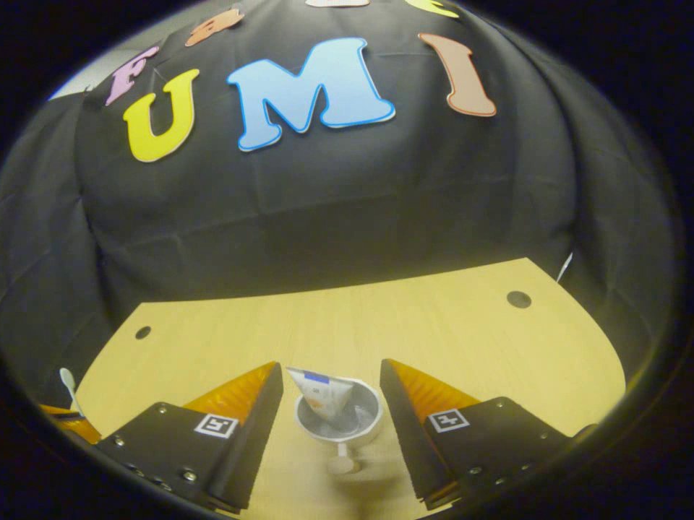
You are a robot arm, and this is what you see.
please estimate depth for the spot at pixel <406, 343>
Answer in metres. 0.335
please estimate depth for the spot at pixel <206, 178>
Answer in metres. 0.470
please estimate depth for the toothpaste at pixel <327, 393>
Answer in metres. 0.132
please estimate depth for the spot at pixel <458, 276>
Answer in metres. 0.488
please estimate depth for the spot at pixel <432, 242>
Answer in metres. 0.538
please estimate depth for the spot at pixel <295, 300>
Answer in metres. 0.472
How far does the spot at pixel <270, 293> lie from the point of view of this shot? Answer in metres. 0.595
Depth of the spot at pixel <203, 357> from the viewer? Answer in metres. 0.312
